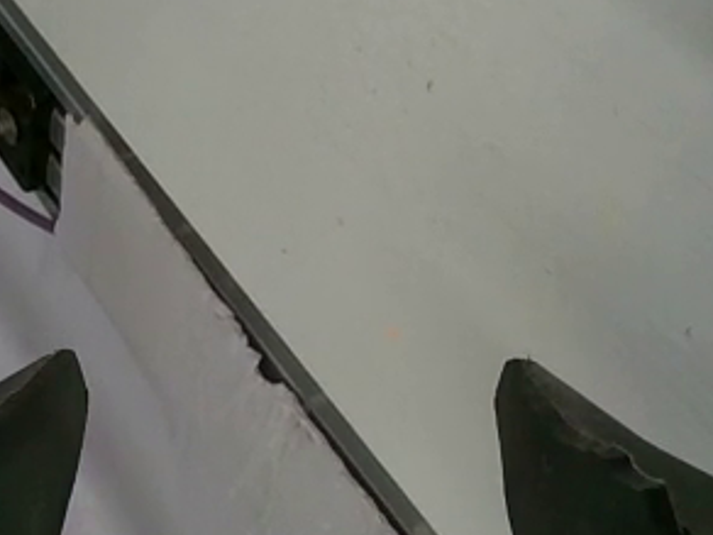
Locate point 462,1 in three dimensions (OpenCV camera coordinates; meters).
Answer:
(0.027, -0.069, 0.248)

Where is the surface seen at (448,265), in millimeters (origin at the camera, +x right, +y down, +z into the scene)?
(27, -1, 282)

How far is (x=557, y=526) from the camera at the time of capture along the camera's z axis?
116mm

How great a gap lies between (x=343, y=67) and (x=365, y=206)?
0.04m

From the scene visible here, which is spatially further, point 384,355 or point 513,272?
point 384,355

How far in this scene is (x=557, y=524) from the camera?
0.12 meters

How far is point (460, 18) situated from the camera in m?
0.25

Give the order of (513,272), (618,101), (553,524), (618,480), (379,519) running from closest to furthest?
(618,480), (553,524), (618,101), (513,272), (379,519)

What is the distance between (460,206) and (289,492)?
6.81 inches

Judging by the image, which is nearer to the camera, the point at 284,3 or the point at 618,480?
the point at 618,480

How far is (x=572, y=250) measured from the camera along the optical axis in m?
0.24

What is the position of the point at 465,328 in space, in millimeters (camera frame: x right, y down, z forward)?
(32, 18, 285)

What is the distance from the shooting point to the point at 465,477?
307mm

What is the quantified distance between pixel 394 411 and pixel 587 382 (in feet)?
0.29

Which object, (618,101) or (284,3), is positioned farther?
(284,3)

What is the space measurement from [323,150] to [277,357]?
0.327ft

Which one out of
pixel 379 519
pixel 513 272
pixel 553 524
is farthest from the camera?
pixel 379 519

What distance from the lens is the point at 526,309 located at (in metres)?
0.26

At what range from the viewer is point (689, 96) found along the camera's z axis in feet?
0.68

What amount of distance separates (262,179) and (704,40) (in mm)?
180

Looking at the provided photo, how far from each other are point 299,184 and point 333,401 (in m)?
0.08

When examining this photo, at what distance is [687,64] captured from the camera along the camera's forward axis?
0.674ft

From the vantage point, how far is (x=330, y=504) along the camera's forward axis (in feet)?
1.20
